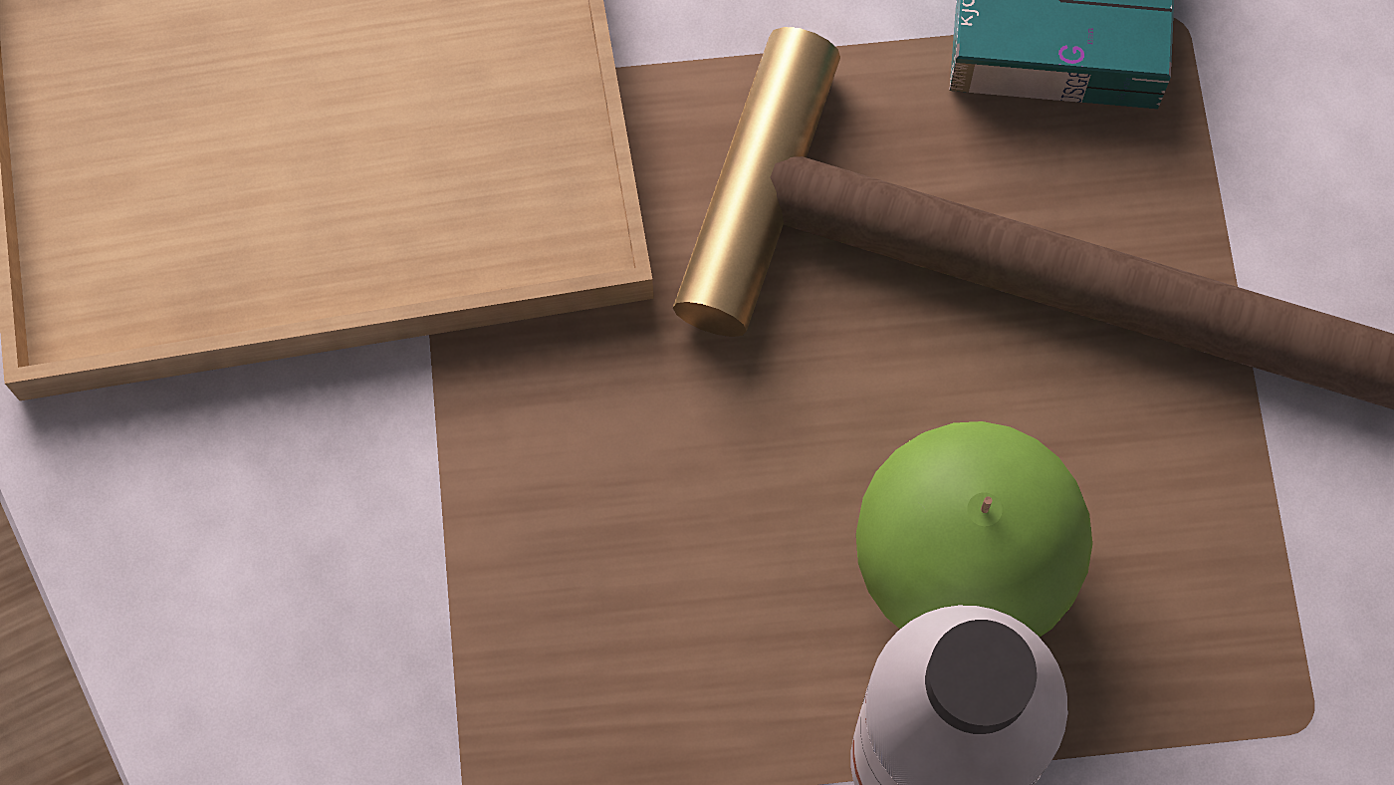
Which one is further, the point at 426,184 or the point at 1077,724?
the point at 426,184

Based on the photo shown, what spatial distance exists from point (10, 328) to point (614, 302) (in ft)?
0.685

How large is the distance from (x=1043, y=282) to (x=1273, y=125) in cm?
11.5

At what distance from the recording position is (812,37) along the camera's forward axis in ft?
2.855

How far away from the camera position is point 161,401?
2.811 ft

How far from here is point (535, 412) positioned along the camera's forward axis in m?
0.854

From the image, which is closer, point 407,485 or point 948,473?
point 948,473

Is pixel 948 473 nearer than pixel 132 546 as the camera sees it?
Yes

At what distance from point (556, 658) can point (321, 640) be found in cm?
8.0

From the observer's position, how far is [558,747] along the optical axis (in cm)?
81.7

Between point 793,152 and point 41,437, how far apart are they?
280mm

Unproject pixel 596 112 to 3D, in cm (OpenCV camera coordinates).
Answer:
(-3.6, -10.1, 88.7)

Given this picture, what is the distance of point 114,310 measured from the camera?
86.4cm

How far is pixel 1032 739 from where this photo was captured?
705 mm

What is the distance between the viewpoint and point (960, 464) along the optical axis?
0.776 m

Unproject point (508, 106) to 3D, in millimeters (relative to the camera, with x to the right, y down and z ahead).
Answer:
(-68, -104, 888)

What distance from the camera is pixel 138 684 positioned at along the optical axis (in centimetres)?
82.5
